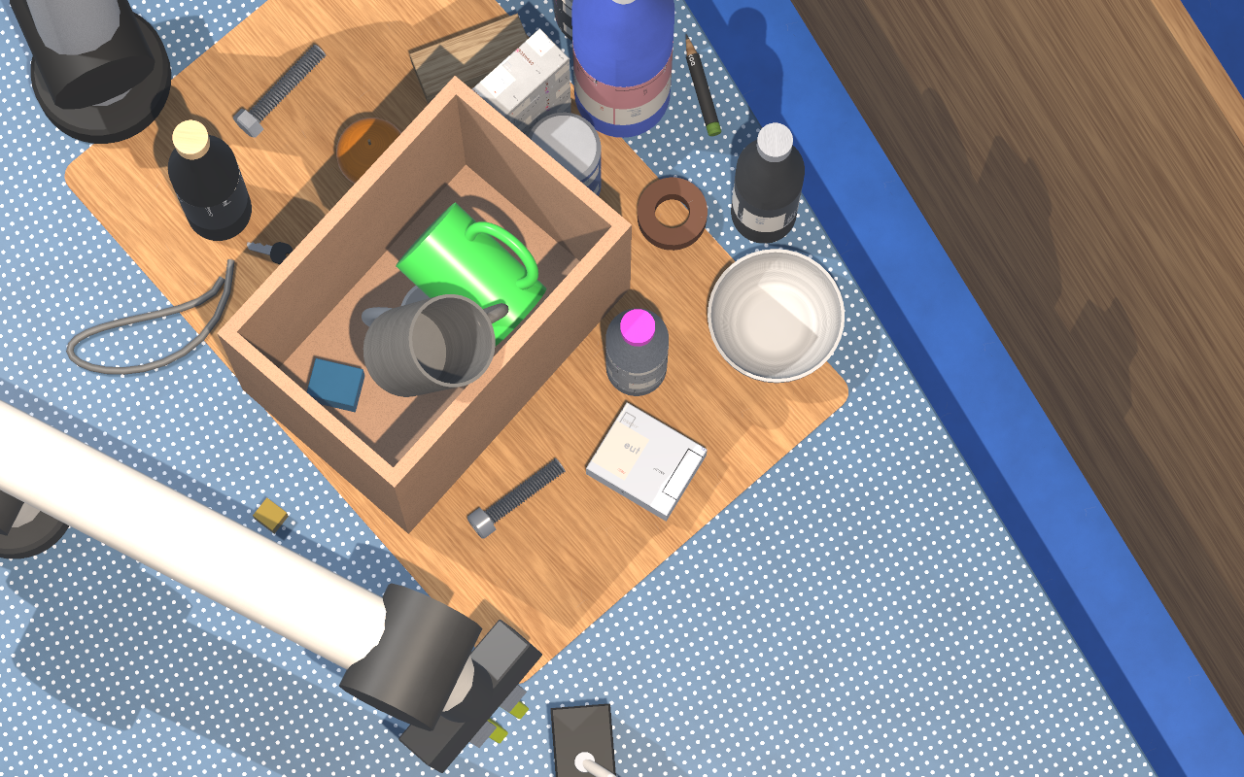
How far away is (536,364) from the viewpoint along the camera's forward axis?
10.410 feet

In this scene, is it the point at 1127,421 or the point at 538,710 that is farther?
the point at 1127,421

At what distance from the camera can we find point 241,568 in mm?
2834

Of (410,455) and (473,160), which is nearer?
(410,455)

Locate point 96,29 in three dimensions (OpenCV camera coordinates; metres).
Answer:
(-0.447, -0.306, 3.103)

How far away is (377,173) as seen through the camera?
10.122 ft

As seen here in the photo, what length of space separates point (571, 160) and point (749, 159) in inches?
6.32

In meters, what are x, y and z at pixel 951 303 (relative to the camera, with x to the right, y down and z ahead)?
(0.361, -0.093, 3.991)

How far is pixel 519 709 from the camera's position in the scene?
122.11 inches

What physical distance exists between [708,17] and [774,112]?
5.17 inches

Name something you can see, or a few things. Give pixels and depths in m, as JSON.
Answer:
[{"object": "block", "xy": [467, 55], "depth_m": 3.311}]

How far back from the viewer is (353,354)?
327.4 cm

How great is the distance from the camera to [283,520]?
323.7 cm

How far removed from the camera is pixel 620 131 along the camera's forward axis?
330.3 centimetres

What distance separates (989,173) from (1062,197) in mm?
220

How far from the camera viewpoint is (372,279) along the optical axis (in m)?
3.29

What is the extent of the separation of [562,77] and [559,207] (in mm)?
117

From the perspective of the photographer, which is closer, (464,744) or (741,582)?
(464,744)
